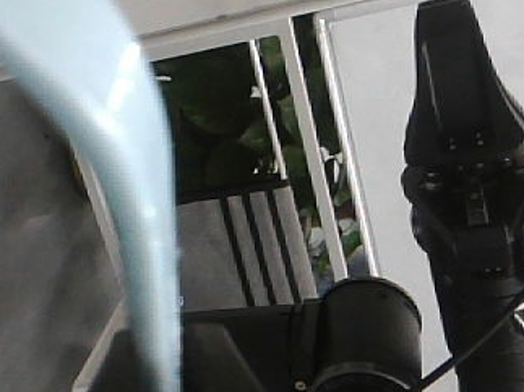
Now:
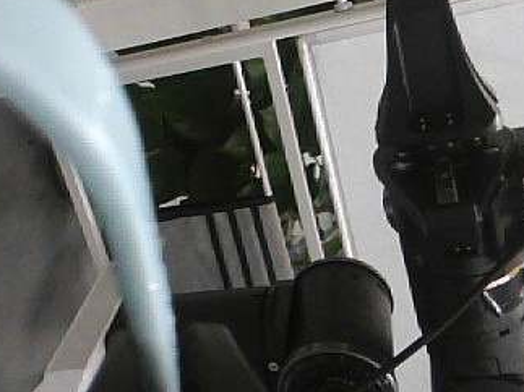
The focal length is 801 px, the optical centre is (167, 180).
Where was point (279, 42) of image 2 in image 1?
[295, 20]
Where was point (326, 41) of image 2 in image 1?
[343, 17]
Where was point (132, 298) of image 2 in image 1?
moved
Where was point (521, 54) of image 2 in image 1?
out of view
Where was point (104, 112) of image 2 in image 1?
moved
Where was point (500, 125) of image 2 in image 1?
moved
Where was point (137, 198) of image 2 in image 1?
moved
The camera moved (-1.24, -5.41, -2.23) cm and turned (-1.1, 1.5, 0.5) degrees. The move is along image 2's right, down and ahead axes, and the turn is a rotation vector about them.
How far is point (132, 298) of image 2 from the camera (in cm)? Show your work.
Match in image 1: it moved, so can't triangulate
Depth ≈ 9.3 cm
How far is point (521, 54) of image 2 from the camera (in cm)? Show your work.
Match in image 1: out of view, so can't triangulate
Depth ≈ 113.7 cm
